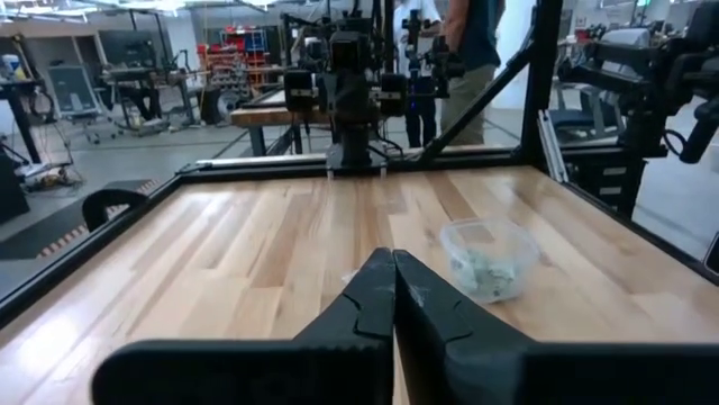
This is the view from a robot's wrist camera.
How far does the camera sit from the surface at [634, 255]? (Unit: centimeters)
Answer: Approximately 42.6 centimeters.
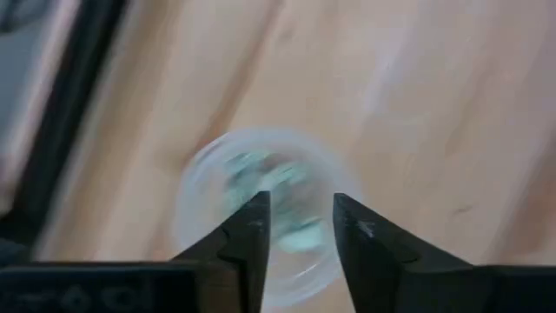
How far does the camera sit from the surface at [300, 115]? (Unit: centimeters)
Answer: Approximately 20.8 centimeters.
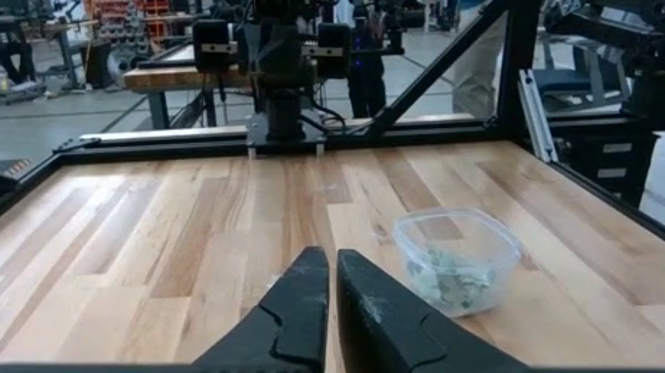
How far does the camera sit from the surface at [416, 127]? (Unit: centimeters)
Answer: Approximately 81.3 centimeters.
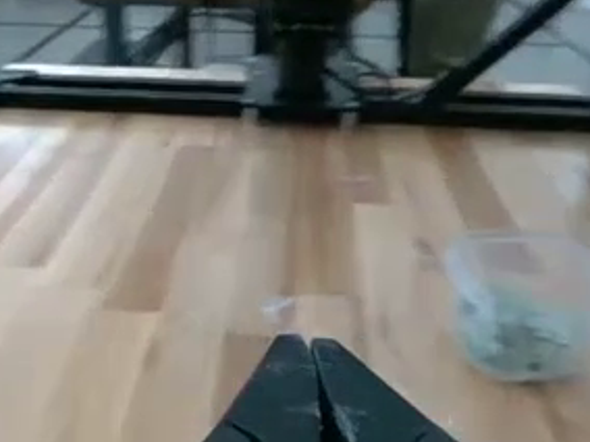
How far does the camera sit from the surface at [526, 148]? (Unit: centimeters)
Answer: Approximately 72.9 centimeters.
